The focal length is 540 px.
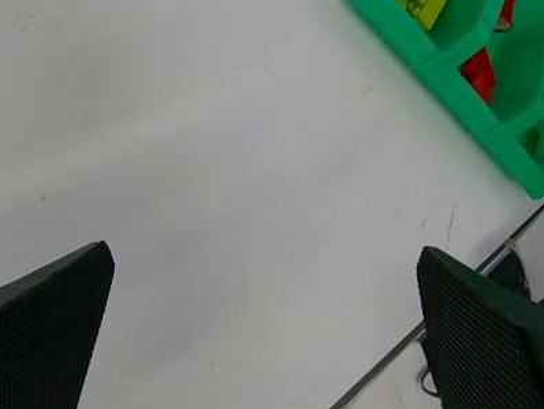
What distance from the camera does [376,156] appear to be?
1.730 ft

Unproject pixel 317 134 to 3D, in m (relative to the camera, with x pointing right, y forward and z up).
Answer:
(0.042, 0.484, 0.063)

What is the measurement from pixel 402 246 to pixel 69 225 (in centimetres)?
33.0

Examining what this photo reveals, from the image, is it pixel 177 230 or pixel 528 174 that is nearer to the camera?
pixel 177 230

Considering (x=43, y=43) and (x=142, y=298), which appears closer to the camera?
(x=43, y=43)

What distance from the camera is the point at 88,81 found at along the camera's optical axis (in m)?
0.367

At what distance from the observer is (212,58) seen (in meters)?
0.422

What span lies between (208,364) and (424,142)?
321 mm

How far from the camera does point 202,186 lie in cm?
41.8

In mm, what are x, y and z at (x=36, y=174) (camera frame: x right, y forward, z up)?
(-153, 349, 20)

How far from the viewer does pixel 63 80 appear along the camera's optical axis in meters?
0.357

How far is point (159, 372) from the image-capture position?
39.8 centimetres

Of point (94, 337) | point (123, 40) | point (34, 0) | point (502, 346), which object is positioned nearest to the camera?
point (502, 346)

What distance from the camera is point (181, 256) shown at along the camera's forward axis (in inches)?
16.05

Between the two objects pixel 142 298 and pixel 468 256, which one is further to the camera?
pixel 468 256

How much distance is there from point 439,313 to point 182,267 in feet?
0.989

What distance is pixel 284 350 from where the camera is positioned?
463 mm

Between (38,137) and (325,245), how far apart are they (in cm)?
25.8

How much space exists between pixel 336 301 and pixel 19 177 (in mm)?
290

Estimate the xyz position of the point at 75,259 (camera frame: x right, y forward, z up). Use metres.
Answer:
(-0.047, 0.130, -0.013)

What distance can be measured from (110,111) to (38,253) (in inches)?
4.22

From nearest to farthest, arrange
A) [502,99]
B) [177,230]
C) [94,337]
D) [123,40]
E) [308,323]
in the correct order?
1. [94,337]
2. [123,40]
3. [177,230]
4. [308,323]
5. [502,99]

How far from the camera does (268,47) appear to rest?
45.3 centimetres
